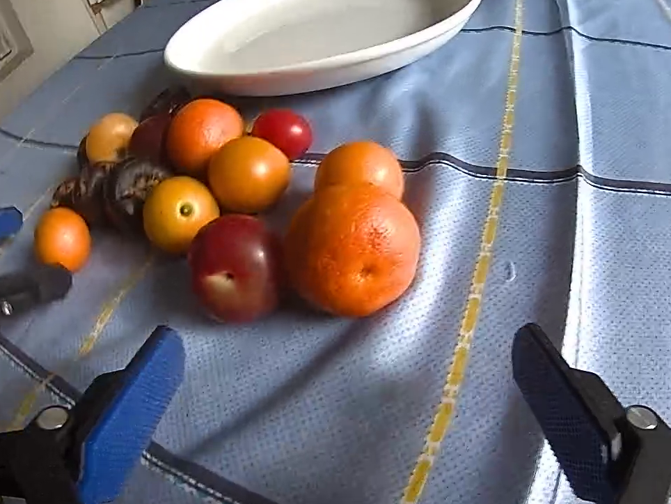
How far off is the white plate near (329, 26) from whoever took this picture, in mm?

351 millimetres

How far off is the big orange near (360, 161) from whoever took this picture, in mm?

171 millimetres

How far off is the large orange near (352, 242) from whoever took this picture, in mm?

134 millimetres

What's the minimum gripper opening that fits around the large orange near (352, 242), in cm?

4.5 centimetres

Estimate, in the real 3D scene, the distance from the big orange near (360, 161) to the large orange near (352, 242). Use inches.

1.9 inches

